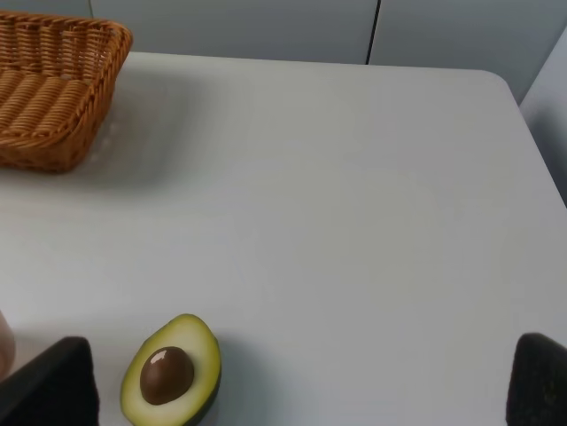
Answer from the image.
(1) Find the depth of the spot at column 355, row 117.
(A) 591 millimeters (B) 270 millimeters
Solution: (A) 591 millimeters
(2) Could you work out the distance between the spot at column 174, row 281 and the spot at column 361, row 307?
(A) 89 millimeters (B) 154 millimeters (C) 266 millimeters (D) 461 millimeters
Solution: (B) 154 millimeters
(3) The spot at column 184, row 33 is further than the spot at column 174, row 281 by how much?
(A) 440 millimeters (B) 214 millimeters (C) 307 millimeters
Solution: (C) 307 millimeters
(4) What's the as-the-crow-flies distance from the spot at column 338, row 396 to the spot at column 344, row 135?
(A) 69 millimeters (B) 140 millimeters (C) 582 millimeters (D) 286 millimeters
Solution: (D) 286 millimeters
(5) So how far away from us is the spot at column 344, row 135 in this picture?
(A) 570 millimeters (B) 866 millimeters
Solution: (A) 570 millimeters
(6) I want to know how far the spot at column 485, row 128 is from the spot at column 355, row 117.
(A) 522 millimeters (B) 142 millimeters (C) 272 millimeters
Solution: (B) 142 millimeters
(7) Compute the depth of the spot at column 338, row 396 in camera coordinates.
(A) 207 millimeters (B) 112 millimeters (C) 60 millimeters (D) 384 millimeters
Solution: (D) 384 millimeters
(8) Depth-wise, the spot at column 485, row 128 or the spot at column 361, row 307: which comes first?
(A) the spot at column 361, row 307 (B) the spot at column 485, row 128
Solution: (A) the spot at column 361, row 307
